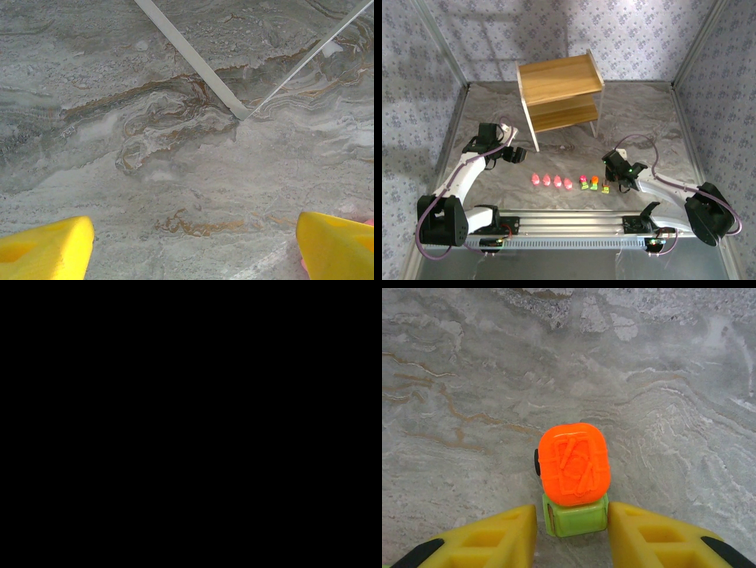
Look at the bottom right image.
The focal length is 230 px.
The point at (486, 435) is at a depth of 11.7 centimetres.
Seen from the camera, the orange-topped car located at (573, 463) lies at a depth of 8.2 centimetres.
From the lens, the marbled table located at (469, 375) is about 12.0 centimetres away.
